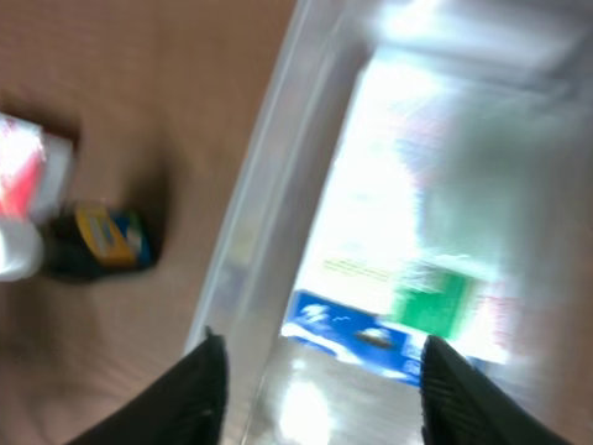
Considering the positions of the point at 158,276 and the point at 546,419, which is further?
the point at 158,276

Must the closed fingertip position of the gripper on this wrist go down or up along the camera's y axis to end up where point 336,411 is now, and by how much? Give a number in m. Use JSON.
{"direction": "down", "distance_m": 0.082}

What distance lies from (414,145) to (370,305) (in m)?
0.100

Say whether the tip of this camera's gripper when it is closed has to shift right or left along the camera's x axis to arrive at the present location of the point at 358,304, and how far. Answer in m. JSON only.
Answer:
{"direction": "right", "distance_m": 0.027}

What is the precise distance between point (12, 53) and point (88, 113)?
92 millimetres

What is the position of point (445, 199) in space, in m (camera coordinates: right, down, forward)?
(0.088, -0.014, 0.231)

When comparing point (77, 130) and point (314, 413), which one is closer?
point (314, 413)

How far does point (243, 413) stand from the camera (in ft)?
0.865

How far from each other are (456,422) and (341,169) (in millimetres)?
183

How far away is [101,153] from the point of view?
0.306m

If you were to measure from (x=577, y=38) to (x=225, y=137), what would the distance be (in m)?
0.222

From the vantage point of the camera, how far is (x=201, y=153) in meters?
0.282

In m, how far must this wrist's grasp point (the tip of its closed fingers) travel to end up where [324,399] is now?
0.172

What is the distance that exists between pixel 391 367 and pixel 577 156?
0.514ft

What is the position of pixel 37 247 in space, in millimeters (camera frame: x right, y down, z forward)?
(-125, 12, 201)

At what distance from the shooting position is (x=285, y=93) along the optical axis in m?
0.266

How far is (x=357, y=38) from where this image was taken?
253 millimetres

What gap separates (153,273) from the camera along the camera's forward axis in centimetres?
28.8

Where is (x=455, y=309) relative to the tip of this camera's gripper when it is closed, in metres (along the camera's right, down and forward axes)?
(0.077, 0.012, 0.111)

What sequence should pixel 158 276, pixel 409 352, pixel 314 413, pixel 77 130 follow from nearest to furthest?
pixel 409 352
pixel 314 413
pixel 158 276
pixel 77 130

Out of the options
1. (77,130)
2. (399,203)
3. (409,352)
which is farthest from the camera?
(77,130)

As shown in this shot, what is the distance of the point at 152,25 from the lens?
0.980 feet

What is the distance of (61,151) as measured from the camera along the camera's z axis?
302 mm

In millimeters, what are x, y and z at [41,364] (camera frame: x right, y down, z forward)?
(-191, 106, 313)

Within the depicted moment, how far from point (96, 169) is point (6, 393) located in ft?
0.611

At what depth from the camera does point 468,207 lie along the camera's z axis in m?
0.228

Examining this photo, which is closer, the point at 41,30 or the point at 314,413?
the point at 314,413
